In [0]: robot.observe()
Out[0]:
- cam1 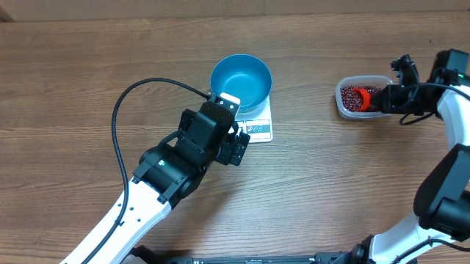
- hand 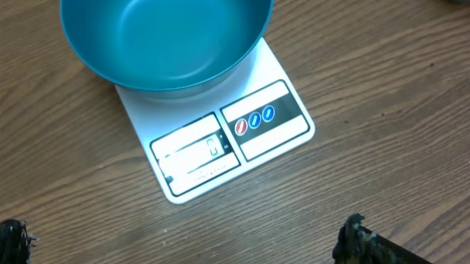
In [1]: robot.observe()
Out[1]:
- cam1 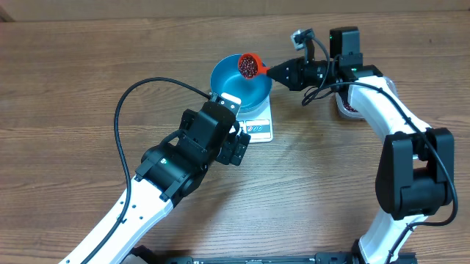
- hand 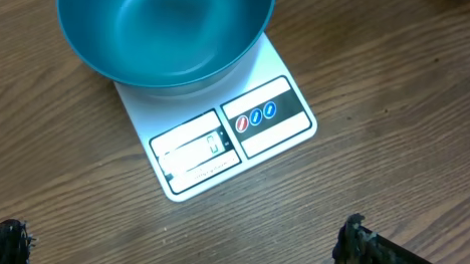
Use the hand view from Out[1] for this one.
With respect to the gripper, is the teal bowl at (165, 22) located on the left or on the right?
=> Left
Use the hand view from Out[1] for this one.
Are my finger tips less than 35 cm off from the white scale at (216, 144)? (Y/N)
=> Y
